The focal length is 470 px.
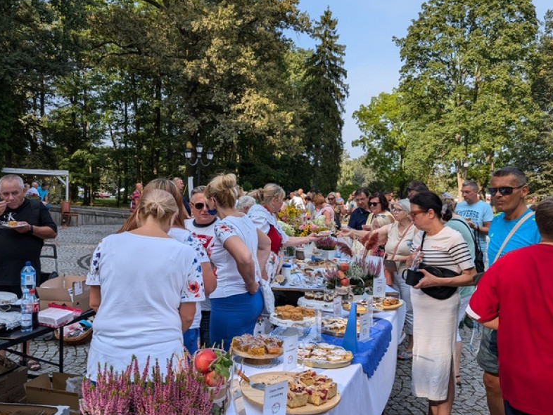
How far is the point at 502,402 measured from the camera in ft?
10.6

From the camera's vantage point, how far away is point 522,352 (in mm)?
2158

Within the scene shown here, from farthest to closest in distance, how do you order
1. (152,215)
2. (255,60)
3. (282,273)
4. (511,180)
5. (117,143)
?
1. (117,143)
2. (255,60)
3. (282,273)
4. (511,180)
5. (152,215)

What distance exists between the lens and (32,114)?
28225 mm

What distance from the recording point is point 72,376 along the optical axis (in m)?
3.82

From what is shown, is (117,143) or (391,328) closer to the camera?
(391,328)

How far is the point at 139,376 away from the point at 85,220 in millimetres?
22428

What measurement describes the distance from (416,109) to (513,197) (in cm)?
2642

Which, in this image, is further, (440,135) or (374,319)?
(440,135)

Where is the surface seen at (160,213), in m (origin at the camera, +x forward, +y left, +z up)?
(2.20, 0.54, -0.03)

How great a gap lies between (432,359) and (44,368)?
3863 millimetres

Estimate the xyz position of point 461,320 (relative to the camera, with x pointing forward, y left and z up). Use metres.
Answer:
(5.24, -2.10, -1.28)

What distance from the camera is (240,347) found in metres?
2.68

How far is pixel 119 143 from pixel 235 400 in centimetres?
3156

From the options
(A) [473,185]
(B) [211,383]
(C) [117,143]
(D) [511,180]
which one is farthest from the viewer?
(C) [117,143]

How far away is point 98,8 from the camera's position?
92.8 feet

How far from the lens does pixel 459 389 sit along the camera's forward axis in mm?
4742

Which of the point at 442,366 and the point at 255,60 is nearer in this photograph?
the point at 442,366

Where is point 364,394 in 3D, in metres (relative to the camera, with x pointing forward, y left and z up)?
(2.90, -0.55, -1.18)

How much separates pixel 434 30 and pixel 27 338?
28919 mm

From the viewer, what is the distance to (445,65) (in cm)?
2721

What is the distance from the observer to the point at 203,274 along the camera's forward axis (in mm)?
2654

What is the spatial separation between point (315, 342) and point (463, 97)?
26680mm
